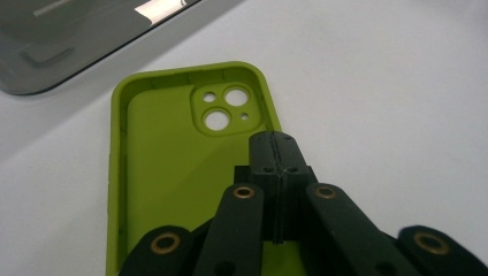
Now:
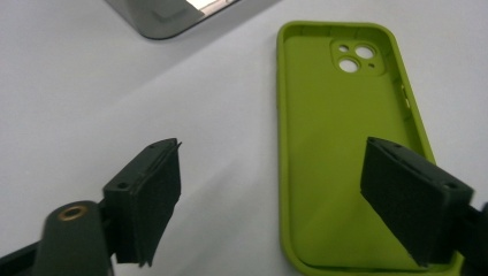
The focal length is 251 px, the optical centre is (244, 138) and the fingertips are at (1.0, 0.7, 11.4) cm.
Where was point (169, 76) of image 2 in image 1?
[41, 147]
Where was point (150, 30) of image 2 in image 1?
[17, 82]
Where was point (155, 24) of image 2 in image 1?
[26, 72]
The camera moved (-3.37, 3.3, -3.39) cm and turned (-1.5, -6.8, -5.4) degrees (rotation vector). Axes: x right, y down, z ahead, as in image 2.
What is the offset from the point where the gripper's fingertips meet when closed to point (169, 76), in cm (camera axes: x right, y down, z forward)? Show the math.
Match in image 1: (41, 147)
Lens distortion: small
With the camera's turn undone = (41, 147) rotated by (1.5, 6.8, 5.4) degrees = (86, 124)
Parallax in x = 86 - 169 = -83 px
Pixels from centre = 86 - 244 = -158 px
Depth = (focal length · move right - pixels from centre · move ahead) / parallax = (251 · (-3.37) - (-158) · (-3.39)) / (-83) = (-845.87 - 535.62) / (-83) = -1381.49 / (-83) = 16.6 cm
Right of the camera = (x - centre x) · depth / focal length = (169 - 244) · 16.6 / 251 = -5.0 cm
Down from the camera = (y - centre y) · depth / focal length = (76 - 138) · 16.6 / 251 = -4.1 cm
From the fingertips = (right, down, depth) - fingertips = (-5.0, -4.1, 16.6) - (1.0, 0.7, 11.4) = (-6.0, -4.8, 5.2) cm
Is that point where the fingertips would close? no
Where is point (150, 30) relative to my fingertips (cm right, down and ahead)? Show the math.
Match in image 1: (17, 82)
Lens distortion: small
With the camera's turn undone = (17, 82) rotated by (1.5, 6.8, 5.4) degrees = (71, 62)
Parallax in x = 71 - 150 = -79 px
Pixels from centre = 71 - 244 = -173 px
Depth = (focal length · move right - pixels from centre · move ahead) / parallax = (251 · (-3.37) - (-173) · (-3.39)) / (-79) = (-845.87 - 586.47) / (-79) = -1432.34 / (-79) = 18.1 cm
Right of the camera = (x - centre x) · depth / focal length = (150 - 244) · 18.1 / 251 = -6.8 cm
Down from the camera = (y - centre y) · depth / focal length = (30 - 138) · 18.1 / 251 = -7.8 cm
From the fingertips = (right, down, depth) - fingertips = (-6.8, -7.8, 18.1) - (1.0, 0.7, 11.4) = (-7.8, -8.5, 6.7) cm
Is that point where the fingertips would close? no
